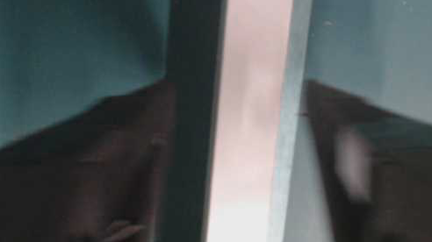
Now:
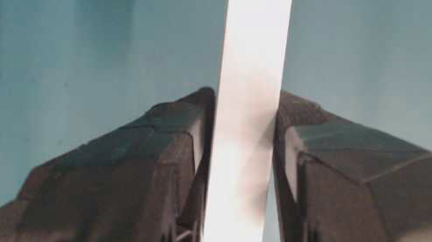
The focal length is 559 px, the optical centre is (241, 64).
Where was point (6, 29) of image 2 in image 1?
out of view
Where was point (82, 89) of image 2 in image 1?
out of view
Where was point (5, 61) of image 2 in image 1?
out of view
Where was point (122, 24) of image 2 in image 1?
out of view
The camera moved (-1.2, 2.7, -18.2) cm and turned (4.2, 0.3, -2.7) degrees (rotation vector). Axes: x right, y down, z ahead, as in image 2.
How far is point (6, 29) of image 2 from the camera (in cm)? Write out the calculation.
Same point in image 1: out of view, so can't triangulate
Estimated depth ~ 33.3 cm
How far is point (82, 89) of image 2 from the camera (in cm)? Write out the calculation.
Same point in image 1: out of view, so can't triangulate
Estimated depth ~ 33.9 cm
